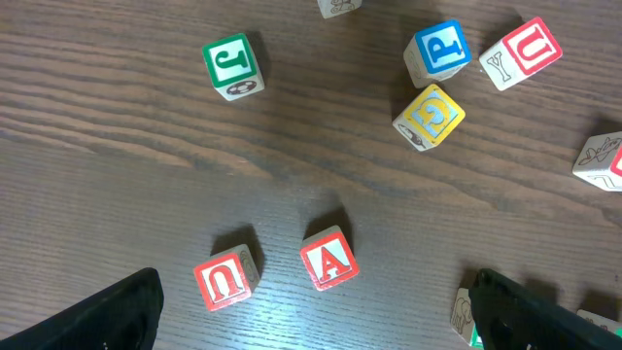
Determine the lateral and vertical displacement of the end effector required to align it with the block located at (528,49) in the gripper frame. Use mm. Roughly is fine. -> 138 millimetres right and 57 millimetres up should do it.
How far must the arm move sideways so the gripper is aligned with the wooden cube located at (227,275)? Use mm. Roughly is fine. -> Roughly 53 millimetres left.
What forward advance puts the fingertips level with the block located at (528,49)? Use mm. Roughly is fine. -> 146 millimetres.
How far forward until the jaws are level with the wooden cube located at (227,275)? Use mm. Roughly is fine. -> Roughly 80 millimetres.
